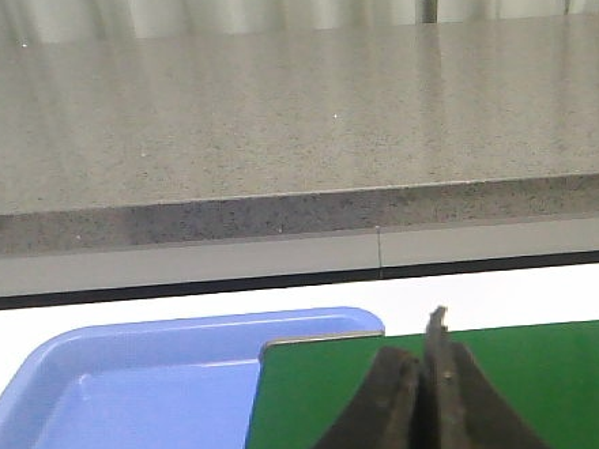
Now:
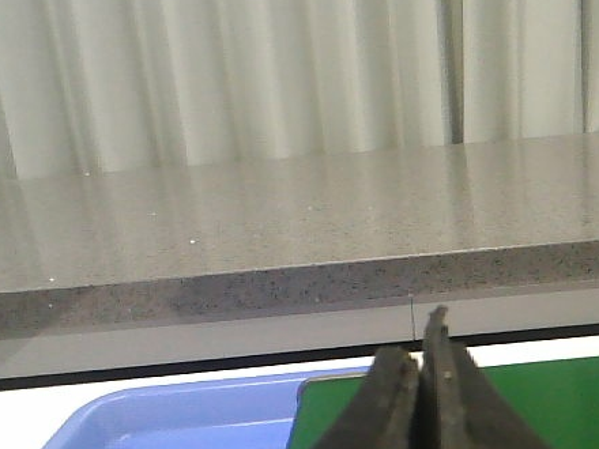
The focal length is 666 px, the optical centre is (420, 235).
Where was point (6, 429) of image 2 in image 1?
out of view
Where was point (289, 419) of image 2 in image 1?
[254, 365]
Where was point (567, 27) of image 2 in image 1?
out of view
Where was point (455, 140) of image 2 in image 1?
[427, 18]
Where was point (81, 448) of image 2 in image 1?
[39, 394]
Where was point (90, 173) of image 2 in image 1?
[28, 44]
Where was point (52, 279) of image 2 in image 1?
out of view
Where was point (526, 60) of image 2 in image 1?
out of view
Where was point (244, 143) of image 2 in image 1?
[196, 15]
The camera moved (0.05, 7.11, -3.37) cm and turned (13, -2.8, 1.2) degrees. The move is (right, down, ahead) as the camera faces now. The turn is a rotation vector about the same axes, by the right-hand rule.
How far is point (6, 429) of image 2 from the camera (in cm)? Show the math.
Same point in image 1: out of view, so can't triangulate
Depth by eye: about 55.8 cm
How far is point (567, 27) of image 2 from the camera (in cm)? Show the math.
Same point in image 1: out of view, so can't triangulate
Depth by eye: about 115.1 cm
